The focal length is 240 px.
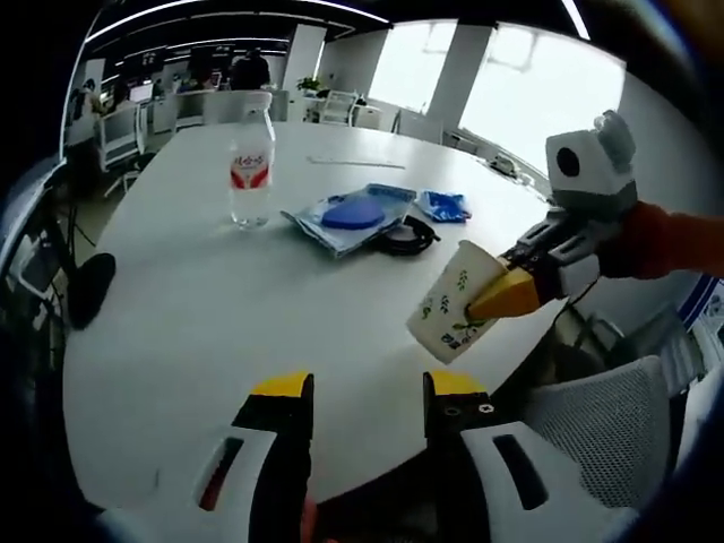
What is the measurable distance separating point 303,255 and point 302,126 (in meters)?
0.85

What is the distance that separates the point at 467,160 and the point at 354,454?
1490mm

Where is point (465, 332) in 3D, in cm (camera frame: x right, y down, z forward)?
(6.8, 4.4, 15.6)

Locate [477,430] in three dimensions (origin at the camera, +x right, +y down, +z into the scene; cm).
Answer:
(3.6, 5.3, 6.0)

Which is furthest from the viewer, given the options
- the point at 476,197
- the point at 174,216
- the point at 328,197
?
the point at 476,197

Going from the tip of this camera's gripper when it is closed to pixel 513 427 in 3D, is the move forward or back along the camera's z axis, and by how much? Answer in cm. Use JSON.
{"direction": "back", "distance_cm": 6.7}

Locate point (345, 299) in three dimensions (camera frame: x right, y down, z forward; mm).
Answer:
(-24, 30, 241)

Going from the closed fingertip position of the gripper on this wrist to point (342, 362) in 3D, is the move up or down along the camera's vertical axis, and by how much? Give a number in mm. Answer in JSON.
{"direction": "down", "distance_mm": 27}

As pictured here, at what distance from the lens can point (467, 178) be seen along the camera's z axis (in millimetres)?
830

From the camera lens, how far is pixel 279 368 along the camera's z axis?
16.9cm

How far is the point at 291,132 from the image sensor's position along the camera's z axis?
72.6cm

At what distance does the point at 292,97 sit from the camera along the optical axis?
8.211ft

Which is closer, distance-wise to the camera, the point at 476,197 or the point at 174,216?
the point at 174,216

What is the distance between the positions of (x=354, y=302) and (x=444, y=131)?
280.0cm

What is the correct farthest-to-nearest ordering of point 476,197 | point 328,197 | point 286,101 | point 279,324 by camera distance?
point 286,101, point 476,197, point 328,197, point 279,324

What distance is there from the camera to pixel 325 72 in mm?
4006

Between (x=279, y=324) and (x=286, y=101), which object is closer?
(x=279, y=324)

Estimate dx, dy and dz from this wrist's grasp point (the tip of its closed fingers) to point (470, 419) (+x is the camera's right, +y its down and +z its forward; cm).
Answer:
(3.9, 0.3, -5.6)

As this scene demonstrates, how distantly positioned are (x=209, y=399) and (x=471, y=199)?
708mm

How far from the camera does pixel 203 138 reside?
1.817 feet

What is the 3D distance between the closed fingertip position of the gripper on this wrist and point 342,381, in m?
0.07

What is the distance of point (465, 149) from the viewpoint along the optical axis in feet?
7.33

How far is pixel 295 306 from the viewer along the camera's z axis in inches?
8.60

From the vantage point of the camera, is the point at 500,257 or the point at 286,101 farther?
the point at 286,101

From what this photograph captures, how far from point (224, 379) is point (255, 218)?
19.9 centimetres

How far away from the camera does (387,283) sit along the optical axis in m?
0.27

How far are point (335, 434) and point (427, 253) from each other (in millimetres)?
268
